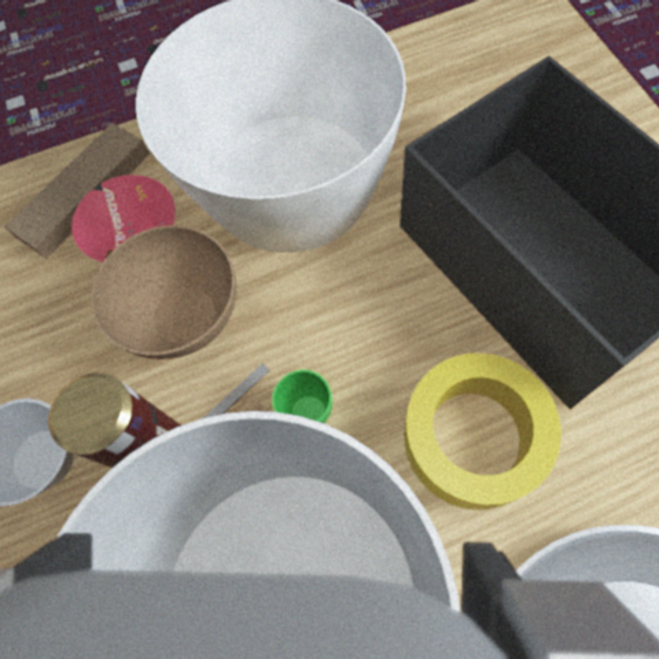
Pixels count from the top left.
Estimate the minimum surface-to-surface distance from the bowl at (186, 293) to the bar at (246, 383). approx. 44 mm
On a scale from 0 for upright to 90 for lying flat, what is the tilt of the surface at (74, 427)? approx. 90°
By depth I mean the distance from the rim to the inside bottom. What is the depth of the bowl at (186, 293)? approx. 56 mm
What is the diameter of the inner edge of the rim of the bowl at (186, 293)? approx. 116 mm
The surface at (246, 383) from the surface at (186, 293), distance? approx. 109 mm
